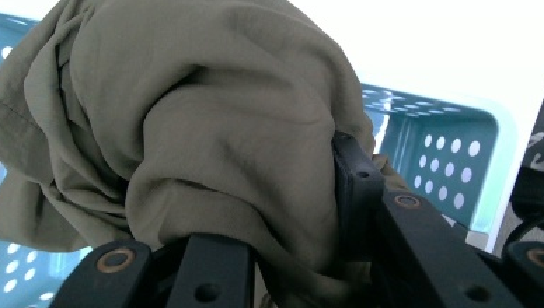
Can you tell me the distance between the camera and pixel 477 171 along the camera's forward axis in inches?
6.21

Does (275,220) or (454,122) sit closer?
(275,220)

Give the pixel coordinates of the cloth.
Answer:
(191, 102)

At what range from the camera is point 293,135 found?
0.076 meters

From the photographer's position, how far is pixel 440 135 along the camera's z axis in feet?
0.631

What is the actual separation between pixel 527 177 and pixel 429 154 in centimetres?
29.0

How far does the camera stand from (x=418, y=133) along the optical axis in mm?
217

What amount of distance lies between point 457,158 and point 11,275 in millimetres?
313

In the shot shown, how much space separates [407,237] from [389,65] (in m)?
0.192

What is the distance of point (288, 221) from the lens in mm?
75

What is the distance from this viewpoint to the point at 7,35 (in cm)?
17.9

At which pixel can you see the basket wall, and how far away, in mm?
(435, 157), 195 mm

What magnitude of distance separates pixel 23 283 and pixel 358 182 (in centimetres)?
28.1

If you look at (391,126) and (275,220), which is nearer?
(275,220)

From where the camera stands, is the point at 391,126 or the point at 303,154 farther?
the point at 391,126

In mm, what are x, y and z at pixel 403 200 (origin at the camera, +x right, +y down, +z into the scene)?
(33, 12, 76)

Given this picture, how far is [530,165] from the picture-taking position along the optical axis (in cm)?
35.2

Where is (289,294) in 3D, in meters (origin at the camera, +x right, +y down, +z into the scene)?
(0.004, 0.035, 0.077)

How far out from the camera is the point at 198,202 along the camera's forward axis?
7.3 centimetres
